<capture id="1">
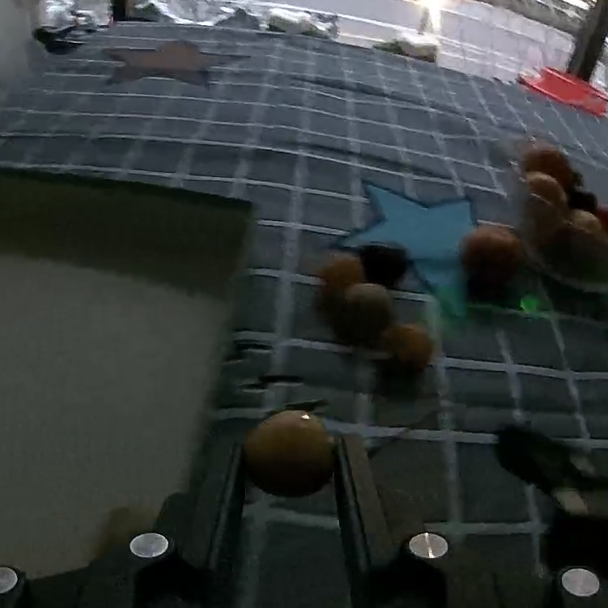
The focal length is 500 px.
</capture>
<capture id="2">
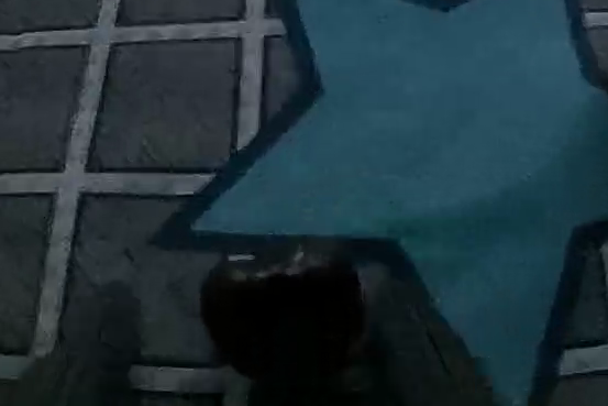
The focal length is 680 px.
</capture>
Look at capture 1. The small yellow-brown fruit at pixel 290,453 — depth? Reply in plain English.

The small yellow-brown fruit at pixel 290,453 sits about 4.4in away.

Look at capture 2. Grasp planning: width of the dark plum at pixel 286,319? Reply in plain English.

1.1in or so.

